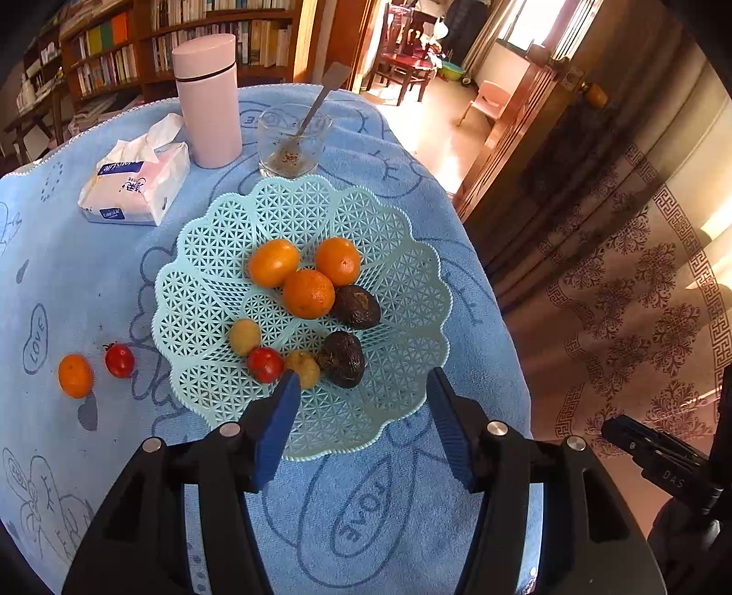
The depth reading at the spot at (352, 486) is 18.4cm.
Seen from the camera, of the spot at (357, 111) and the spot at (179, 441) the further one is the spot at (357, 111).
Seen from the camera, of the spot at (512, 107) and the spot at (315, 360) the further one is the spot at (512, 107).
